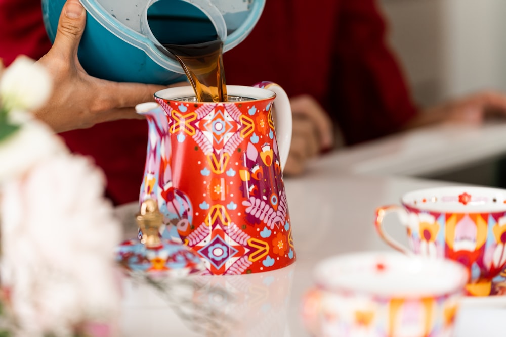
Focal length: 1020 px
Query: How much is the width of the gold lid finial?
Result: 0.017 metres
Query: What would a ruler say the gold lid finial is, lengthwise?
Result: 0.034 metres
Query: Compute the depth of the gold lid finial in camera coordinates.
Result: 0.712 metres
